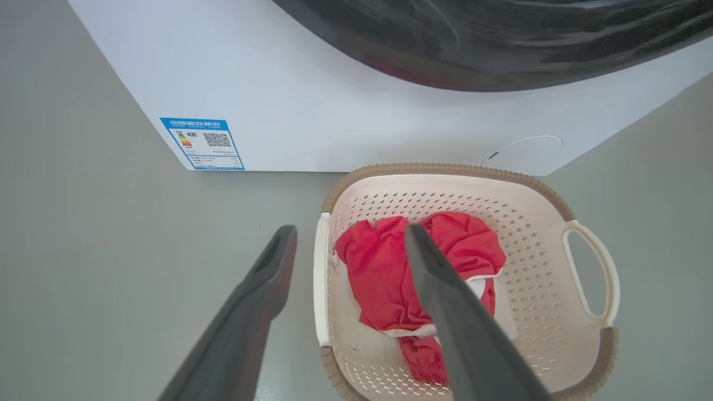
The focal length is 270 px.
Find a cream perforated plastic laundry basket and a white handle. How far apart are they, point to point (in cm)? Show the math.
Cream perforated plastic laundry basket: at (565, 341), depth ≈ 28.9 cm
White handle: at (323, 224), depth ≈ 26.8 cm
Offset in the image plane ≈ 29.7 cm
Depth offset = 28.9 - 26.8 = 2.1 cm
Total distance = sqrt(offset in the image plane^2 + depth offset^2) = sqrt(29.7^2 + 2.1^2) = 29.8 cm
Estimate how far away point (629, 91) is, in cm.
28.4
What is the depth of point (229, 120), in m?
0.295
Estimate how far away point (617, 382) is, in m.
0.375
